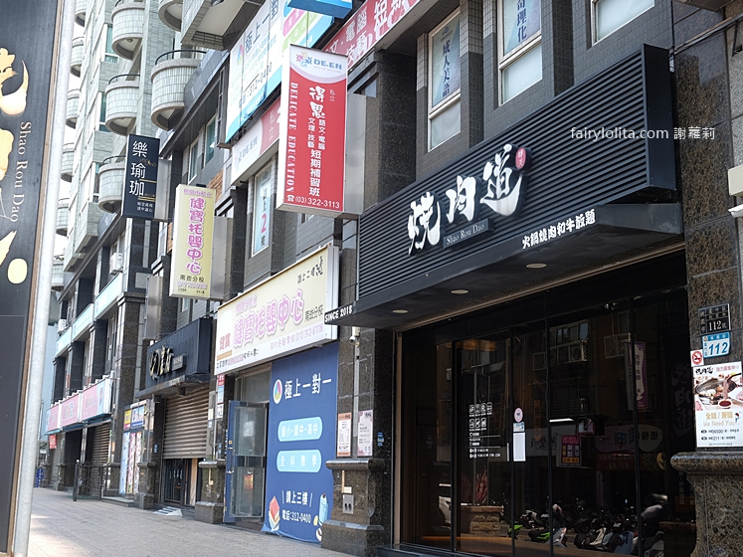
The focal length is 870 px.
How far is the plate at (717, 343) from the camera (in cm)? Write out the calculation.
Endpoints: (702, 344), (730, 344)
Physical span ≈ 21.1 cm
Span in pixels = 730 - 702 = 28 px
Distance from the camera = focal length * physical span / span in pixels = 870 * 21.1 / 28 = 655.6 cm
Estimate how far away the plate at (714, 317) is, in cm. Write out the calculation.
Endpoints: (699, 319), (730, 319)
Physical span ≈ 23.1 cm
Span in pixels = 730 - 699 = 31 px
Distance from the camera = focal length * physical span / span in pixels = 870 * 23.1 / 31 = 648.3 cm
